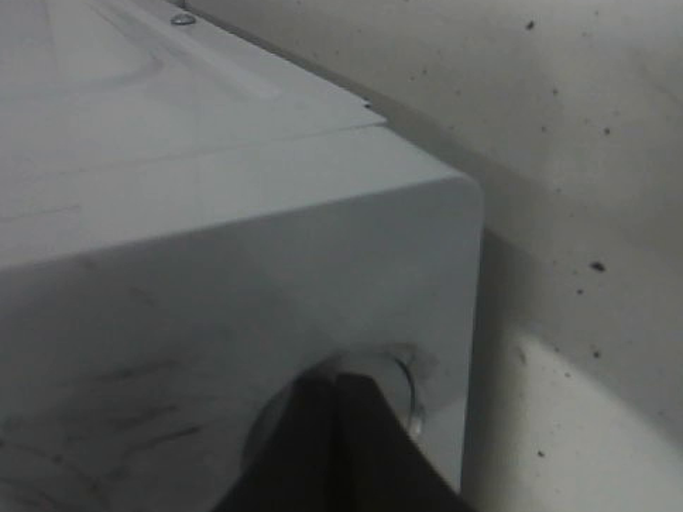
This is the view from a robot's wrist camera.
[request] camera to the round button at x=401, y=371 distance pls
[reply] 132 mm
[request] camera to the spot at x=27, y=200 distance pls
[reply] 108 mm
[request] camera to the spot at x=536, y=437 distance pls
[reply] 152 mm
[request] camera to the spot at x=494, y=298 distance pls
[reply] 156 mm
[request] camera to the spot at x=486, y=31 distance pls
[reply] 142 mm
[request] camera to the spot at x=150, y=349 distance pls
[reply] 106 mm
